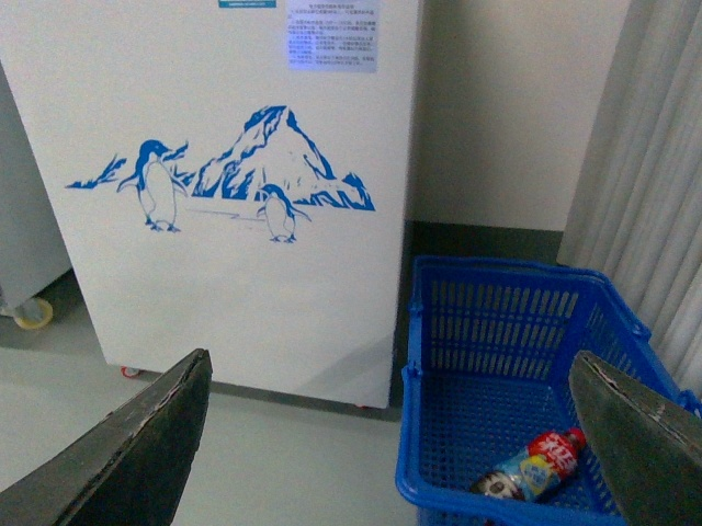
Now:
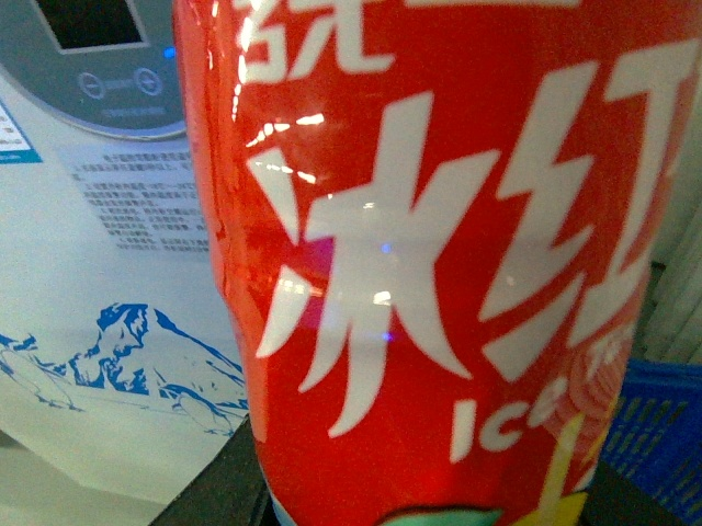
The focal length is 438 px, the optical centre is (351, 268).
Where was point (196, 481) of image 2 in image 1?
on the gripper
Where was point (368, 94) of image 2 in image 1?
out of view
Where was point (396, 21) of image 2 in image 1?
out of view
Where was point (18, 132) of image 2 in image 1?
out of view
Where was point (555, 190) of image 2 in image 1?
out of view
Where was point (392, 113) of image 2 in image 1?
out of view
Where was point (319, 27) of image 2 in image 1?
out of view
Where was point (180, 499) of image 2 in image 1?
on the gripper
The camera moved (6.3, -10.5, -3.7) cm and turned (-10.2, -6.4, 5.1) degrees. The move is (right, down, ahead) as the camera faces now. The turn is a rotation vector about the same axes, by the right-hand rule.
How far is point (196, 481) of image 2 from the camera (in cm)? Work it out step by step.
Match in image 1: it moves with the camera, so can't triangulate
Depth ≈ 6.5 cm
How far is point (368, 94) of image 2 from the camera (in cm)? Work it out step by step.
Match in image 1: out of view, so can't triangulate
Depth ≈ 4.8 cm
